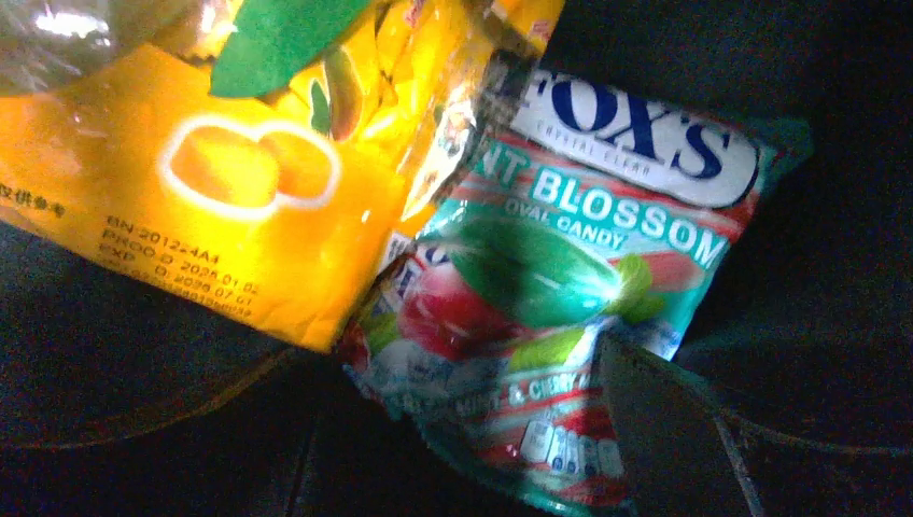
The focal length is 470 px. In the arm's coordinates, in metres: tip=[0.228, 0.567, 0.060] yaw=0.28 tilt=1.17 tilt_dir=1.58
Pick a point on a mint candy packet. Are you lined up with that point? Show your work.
Mint candy packet: pixel (560, 268)
Going straight down, the gripper lands at: (459, 347)
Gap right in the picture ~ 0.010 m
Gap up in the picture ~ 0.019 m
Picture right, in the arm's axes = (cos(yaw), sin(yaw)) = (cos(0.28), sin(0.28)) = (0.961, 0.276)
Picture up, in the arm's axes = (-sin(yaw), cos(yaw)) = (-0.276, 0.961)
Move = gap right * picture right + gap up * picture up = 0.010 * (0.961, 0.276) + 0.019 * (-0.276, 0.961) = (0.004, 0.021) m
Goal = tip + move = (0.228, 0.567) + (0.004, 0.021) = (0.232, 0.588) m
Length of the move = sqrt(0.004**2 + 0.021**2) = 0.021 m
Lined up (within 0.02 m)? 0.021 >= 0.02, so no
